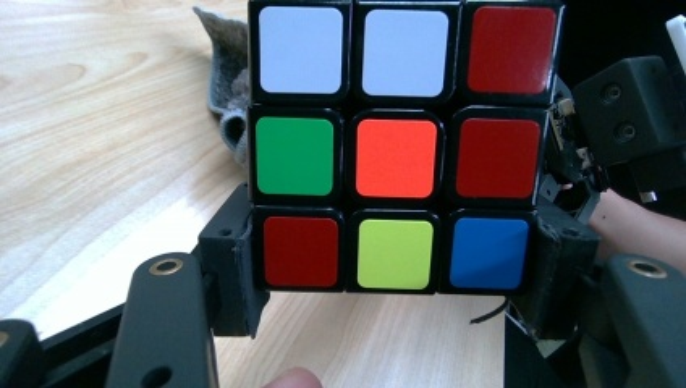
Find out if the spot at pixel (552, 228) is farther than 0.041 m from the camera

yes

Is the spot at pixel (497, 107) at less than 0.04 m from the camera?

no

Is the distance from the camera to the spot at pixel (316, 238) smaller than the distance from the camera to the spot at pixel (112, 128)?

yes

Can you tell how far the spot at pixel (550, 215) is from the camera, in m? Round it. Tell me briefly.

The depth is 0.08 m.

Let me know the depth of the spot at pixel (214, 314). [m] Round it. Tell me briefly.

About 0.07 m from the camera.

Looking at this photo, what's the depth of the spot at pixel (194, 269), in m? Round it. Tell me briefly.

The camera is 0.07 m from the spot at pixel (194, 269).

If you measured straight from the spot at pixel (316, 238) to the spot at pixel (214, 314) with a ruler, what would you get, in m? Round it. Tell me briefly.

They're about 0.03 m apart.

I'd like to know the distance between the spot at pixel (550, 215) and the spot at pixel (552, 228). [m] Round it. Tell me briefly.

I get 0.01 m.

